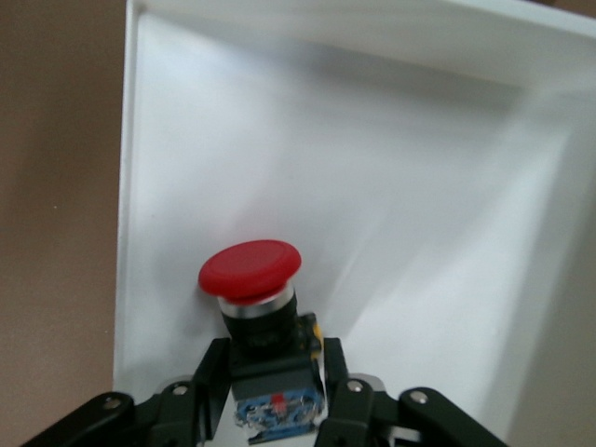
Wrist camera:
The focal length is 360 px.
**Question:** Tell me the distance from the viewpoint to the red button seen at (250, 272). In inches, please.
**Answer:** 5.1

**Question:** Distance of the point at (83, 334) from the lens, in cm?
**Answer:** 31.3

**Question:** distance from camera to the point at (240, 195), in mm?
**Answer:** 145

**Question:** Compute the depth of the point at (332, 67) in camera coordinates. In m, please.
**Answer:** 0.143

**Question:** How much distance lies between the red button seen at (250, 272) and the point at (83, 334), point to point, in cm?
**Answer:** 26.4

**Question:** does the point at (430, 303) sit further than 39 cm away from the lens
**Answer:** No

